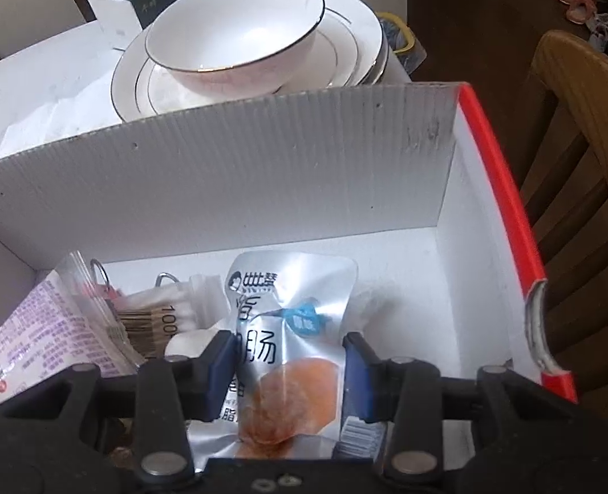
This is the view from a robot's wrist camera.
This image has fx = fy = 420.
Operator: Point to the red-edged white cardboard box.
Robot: 209,171
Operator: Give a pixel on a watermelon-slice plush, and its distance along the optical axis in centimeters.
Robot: Not in the image
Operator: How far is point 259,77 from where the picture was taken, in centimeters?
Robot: 22.4
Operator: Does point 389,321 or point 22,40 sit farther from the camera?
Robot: point 22,40
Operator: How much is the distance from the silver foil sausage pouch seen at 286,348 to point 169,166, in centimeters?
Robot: 10.3
